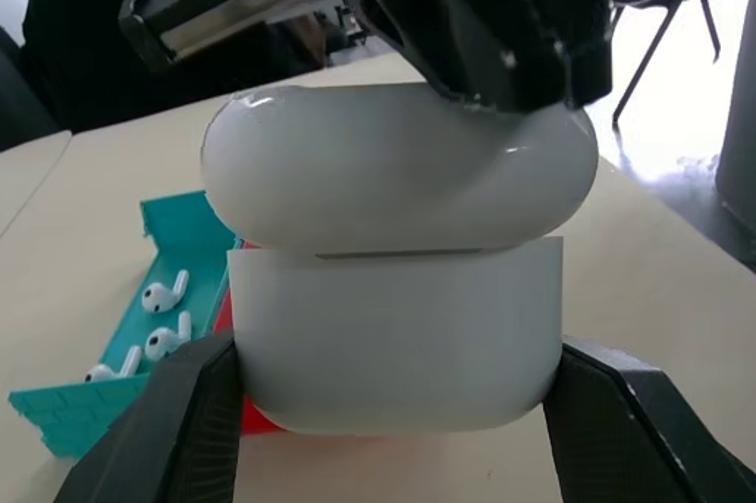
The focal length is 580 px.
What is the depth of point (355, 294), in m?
0.083
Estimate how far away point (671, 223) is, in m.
0.342
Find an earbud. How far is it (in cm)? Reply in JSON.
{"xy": [157, 296], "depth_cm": 36.1}
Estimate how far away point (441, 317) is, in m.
0.082
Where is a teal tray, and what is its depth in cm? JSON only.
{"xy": [72, 414], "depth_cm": 25.5}
